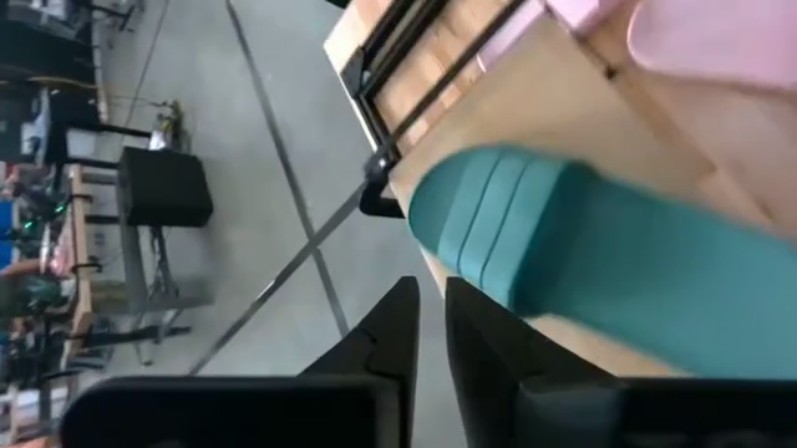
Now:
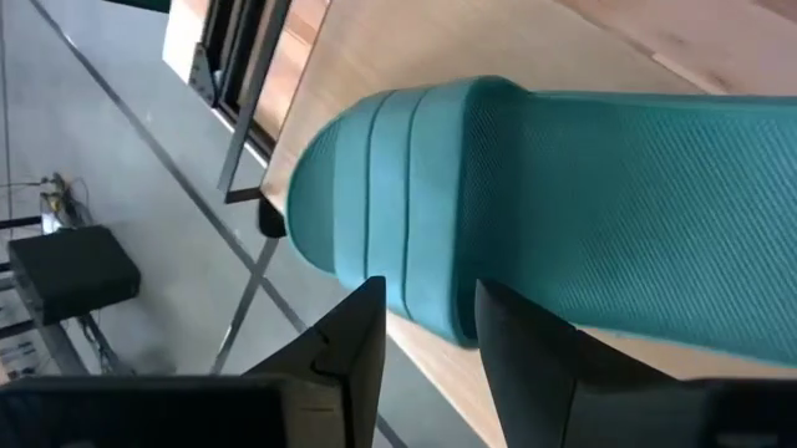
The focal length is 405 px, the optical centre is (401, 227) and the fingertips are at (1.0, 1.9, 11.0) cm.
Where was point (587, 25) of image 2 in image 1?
[657, 146]
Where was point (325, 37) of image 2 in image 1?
[473, 94]
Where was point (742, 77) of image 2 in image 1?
[782, 209]
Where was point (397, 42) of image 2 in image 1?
[526, 112]
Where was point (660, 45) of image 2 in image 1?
[727, 166]
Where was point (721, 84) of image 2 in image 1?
[764, 208]
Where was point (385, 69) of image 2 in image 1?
[514, 126]
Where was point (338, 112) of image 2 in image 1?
[469, 144]
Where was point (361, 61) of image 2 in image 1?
[496, 114]
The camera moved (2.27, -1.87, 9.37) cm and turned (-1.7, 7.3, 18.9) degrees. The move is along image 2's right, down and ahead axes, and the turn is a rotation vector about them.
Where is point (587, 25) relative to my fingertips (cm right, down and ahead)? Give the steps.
Same point in image 1: (657, 146)
Lens distortion: small
Without the rotation = (657, 146) rotated by (1.7, -7.3, -18.9) degrees = (554, 73)
Disparity in y = 73 - 25 = 48 px
Pixels from centre = 73 - 227 = -154 px
Depth = (focal length · move down - pixels from centre · move ahead) / disparity = (405 · (-1.87) - (-154) · 9.37) / 48 = (-757.35 - (-1442.98)) / 48 = 685.63 / 48 = 14.3 cm
Right of the camera = (x - centre x) · depth / focal length = (587 - 401) · 14.3 / 405 = 6.6 cm
Down from the camera = (y - centre y) · depth / focal length = (25 - 227) · 14.3 / 405 = -7.1 cm
From the fingertips = (right, down, depth) - fingertips = (6.6, -7.1, 14.3) - (1.0, 1.9, 11.0) = (5.6, -9.0, 3.3) cm
If I closed now, would that point be between the fingertips? no
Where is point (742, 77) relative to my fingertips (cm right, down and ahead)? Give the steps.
Same point in image 1: (782, 209)
Lens distortion: small
Without the rotation = (782, 209) rotated by (1.7, -7.3, -18.9) degrees = (672, 96)
Disparity in x = 672 - 742 = -70 px
Pixels from centre = 672 - 401 = 271 px
Depth = (focal length · move right - pixels from centre · move ahead) / disparity = (405 · 2.27 - 271 · 9.37) / (-70) = (919.35 - 2539.27) / (-70) = -1619.92 / (-70) = 23.1 cm
Right of the camera ≈ 19.8 cm
Down from the camera ≈ -8.7 cm
From the fingertips = (right, down, depth) - fingertips = (19.8, -8.7, 23.1) - (1.0, 1.9, 11.0) = (18.8, -10.6, 12.1) cm
If I closed now, would that point be between the fingertips? no
